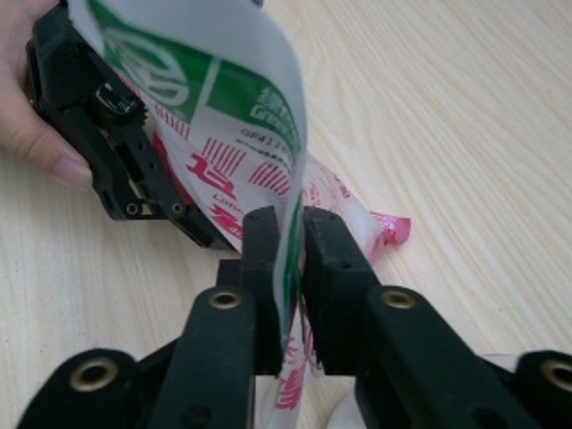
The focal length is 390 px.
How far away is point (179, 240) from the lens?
0.729 ft

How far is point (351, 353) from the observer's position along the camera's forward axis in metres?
0.080

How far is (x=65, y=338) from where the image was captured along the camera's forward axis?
0.619 ft

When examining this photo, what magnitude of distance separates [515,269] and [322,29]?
0.760 feet

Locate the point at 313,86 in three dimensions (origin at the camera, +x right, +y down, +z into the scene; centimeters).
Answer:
(2.0, -9.6, 29.4)

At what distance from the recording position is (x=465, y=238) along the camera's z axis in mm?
253

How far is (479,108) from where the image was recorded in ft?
1.018

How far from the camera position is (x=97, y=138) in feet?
0.528

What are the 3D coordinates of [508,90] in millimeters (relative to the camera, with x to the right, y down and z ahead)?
(177, -100, 325)

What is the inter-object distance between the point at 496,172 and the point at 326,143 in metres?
0.121

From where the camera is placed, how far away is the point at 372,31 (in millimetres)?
335

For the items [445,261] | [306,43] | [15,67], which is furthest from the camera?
[306,43]

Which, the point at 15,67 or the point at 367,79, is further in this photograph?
the point at 367,79

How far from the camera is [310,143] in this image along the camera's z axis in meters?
0.269

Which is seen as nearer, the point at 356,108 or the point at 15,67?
the point at 15,67

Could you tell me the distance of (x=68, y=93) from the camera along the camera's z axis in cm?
14.8

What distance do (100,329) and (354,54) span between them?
272mm

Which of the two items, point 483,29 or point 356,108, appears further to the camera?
point 483,29

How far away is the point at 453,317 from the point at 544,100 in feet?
0.688

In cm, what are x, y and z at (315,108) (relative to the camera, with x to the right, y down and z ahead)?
(2.1, -7.7, 28.5)

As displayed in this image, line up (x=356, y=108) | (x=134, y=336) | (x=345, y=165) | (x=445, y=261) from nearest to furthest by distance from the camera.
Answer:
(x=134, y=336) → (x=445, y=261) → (x=345, y=165) → (x=356, y=108)

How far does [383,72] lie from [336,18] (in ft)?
0.226
